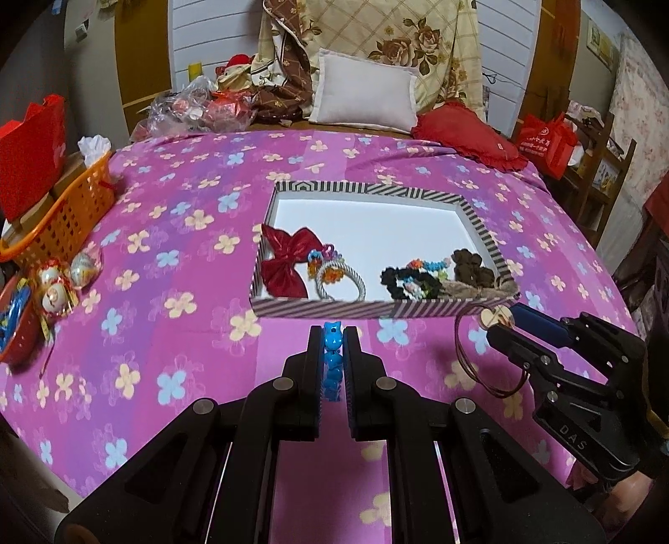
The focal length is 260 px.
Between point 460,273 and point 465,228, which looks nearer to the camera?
point 460,273

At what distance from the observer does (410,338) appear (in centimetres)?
26.6

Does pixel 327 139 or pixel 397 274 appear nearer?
pixel 397 274

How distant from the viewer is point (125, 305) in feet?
0.846

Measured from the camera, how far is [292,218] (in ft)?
1.247

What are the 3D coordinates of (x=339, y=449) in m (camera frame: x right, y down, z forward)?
(0.007, 0.153, 0.188)

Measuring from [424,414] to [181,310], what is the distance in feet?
0.942

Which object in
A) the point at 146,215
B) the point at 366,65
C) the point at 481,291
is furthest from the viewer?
the point at 366,65

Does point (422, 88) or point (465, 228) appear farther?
point (422, 88)

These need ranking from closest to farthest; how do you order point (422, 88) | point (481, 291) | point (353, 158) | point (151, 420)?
1. point (151, 420)
2. point (481, 291)
3. point (353, 158)
4. point (422, 88)

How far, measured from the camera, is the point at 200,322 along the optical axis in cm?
25.9

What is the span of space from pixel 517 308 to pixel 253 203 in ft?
1.292

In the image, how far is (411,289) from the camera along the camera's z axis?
299mm

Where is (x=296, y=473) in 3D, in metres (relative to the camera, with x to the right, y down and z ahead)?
(-0.029, 0.169, 0.170)

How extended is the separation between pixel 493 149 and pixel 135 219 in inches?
38.17

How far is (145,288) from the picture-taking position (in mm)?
279

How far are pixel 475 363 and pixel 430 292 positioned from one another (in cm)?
10.0

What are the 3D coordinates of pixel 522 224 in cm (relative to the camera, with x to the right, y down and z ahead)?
(42.1, -10.9, 44.7)

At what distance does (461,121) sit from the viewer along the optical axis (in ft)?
2.327

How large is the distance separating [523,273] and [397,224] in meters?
0.236

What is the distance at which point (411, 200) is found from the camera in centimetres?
41.6

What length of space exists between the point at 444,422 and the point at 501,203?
60.3 cm

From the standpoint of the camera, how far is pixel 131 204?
401 mm
